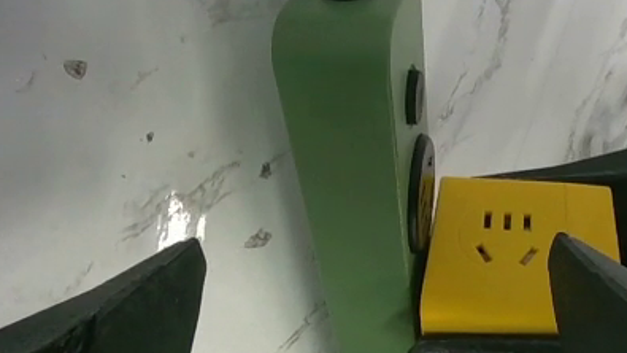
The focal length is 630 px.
Would 'it's to the left of the green socket strip near 345,58' be a correct hint for locating the yellow plug near 496,226 in this photo?
(1) yes
(2) no
Answer: 2
Scanning this photo from top to bottom, which do you reach first, the yellow plug near 496,226 or the green socket strip near 345,58?
(1) the green socket strip
(2) the yellow plug
Answer: 1
For someone behind the camera facing the same way, is the yellow plug near 496,226 on their right-hand side?
(1) no
(2) yes
Answer: 2
